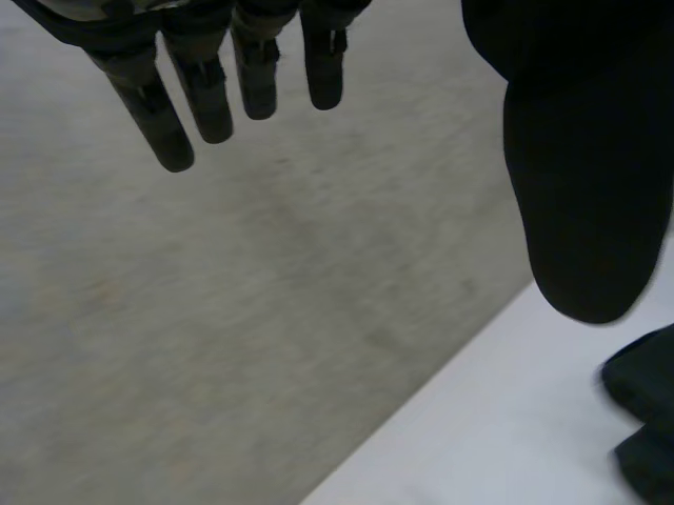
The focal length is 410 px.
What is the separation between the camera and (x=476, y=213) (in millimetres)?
733

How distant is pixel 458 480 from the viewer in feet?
1.361

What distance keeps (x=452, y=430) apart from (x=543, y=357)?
0.478ft

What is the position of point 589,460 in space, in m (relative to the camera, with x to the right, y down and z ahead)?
(0.205, 0.167, 0.334)

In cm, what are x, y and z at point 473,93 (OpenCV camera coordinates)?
(25.2, -30.5, 76.8)

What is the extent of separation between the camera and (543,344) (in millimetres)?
535

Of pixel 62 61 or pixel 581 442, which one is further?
pixel 62 61

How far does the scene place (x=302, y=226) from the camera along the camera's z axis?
2.159ft

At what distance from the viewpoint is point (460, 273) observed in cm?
71.0

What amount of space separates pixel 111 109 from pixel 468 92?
0.607m

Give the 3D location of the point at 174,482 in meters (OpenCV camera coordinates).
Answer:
(-0.226, 0.312, 0.564)

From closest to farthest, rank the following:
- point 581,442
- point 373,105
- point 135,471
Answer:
point 581,442
point 135,471
point 373,105

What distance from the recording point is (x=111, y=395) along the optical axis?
0.562 meters

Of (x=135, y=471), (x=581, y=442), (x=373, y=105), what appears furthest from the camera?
(x=373, y=105)

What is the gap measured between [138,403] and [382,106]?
60.5 cm

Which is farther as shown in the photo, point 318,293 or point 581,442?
point 318,293

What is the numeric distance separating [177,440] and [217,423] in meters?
0.057

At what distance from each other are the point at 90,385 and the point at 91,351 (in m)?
0.045

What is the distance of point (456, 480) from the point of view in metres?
0.416

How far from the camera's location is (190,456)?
1.882 ft

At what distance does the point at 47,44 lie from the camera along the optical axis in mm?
603

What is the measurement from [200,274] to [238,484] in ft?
1.003

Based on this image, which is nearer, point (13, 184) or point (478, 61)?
point (13, 184)
